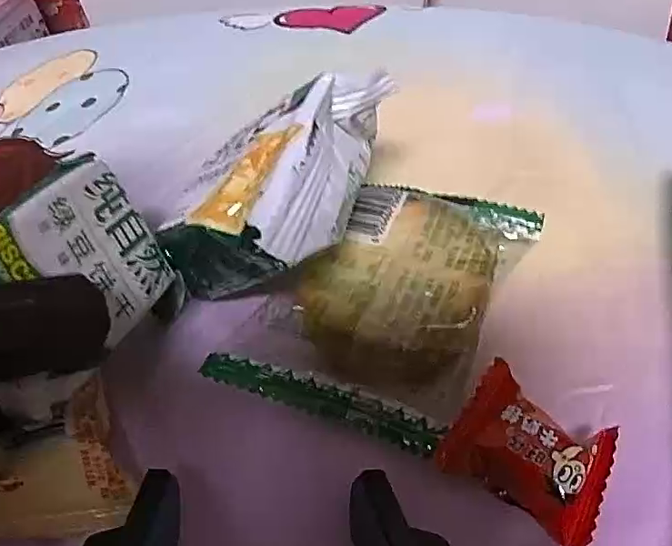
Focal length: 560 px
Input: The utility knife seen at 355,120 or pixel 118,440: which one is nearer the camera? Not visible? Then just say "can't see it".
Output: can't see it
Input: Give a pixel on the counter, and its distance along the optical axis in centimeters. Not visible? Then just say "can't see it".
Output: 569,134, 19.7 cm
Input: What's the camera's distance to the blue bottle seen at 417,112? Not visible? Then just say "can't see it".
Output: can't see it
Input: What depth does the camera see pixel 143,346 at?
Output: The estimated depth of pixel 143,346 from the camera is 14.9 cm.
